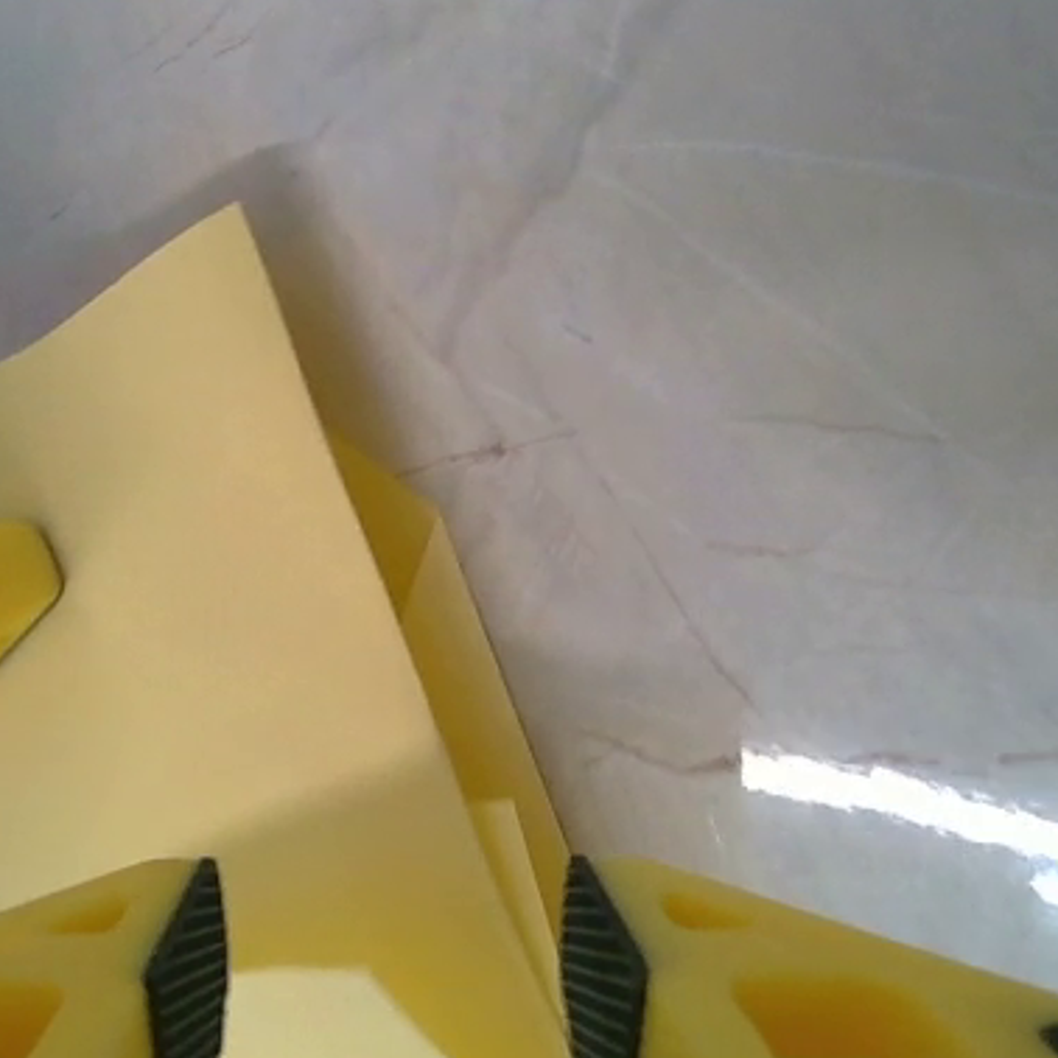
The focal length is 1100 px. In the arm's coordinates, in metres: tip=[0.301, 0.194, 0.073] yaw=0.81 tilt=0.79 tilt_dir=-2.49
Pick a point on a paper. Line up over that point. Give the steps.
Paper: pixel (216, 698)
Where the gripper would land: (777, 641)
Offset right in the image ≈ -0.081 m
Offset up in the image ≈ -0.028 m
Image right, in the arm's axes = (cos(yaw), sin(yaw)) = (cos(0.81), sin(0.81)) = (0.689, 0.724)
Image up, in the arm's axes = (-sin(yaw), cos(yaw)) = (-0.724, 0.689)
Move = offset right × image right + offset up × image up = -0.081 × (0.689, 0.724) + (-0.028) × (-0.724, 0.689) = (-0.036, -0.078) m
Goal = tip + move = (0.301, 0.194) + (-0.036, -0.078) = (0.265, 0.116) m
Length of the move = √((-0.036)² + (-0.078)²) = 0.086 m
Lined up already (within 0.02 m)? 0.086 ≥ 0.02, so no
